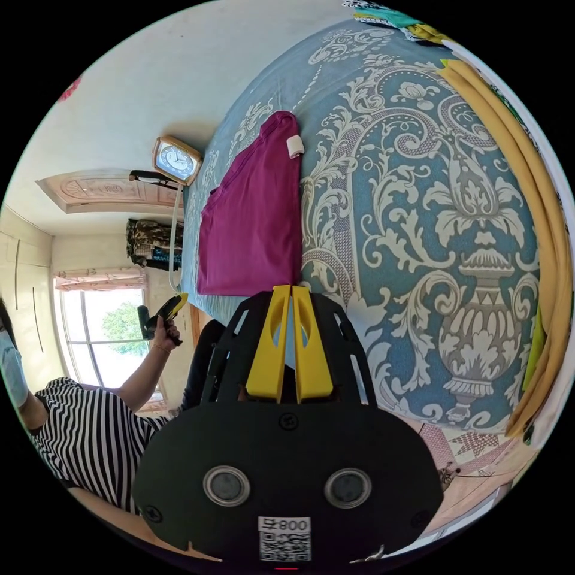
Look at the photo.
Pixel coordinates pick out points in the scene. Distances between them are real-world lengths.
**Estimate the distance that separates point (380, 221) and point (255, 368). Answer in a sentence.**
The straight-line distance between point (380, 221) and point (255, 368) is 15.2 cm.

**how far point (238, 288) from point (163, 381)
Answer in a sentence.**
Point (163, 381) lies at a distance from point (238, 288) of about 395.0 cm.

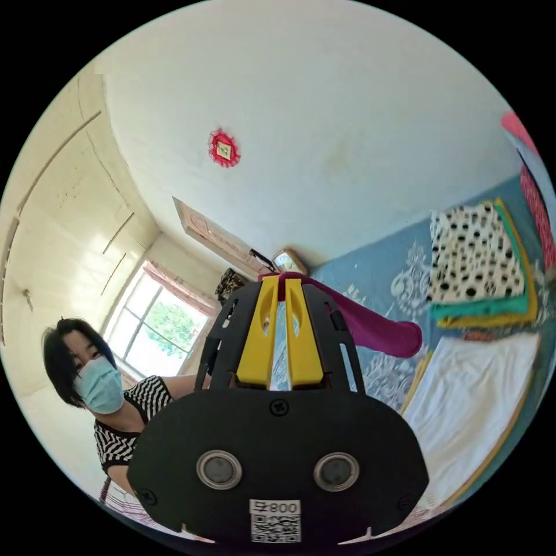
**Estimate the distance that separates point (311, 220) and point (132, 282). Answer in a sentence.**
The straight-line distance between point (311, 220) and point (132, 282) is 414.9 cm.

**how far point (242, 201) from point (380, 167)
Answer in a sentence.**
Point (380, 167) lies at a distance from point (242, 201) of about 98.3 cm.

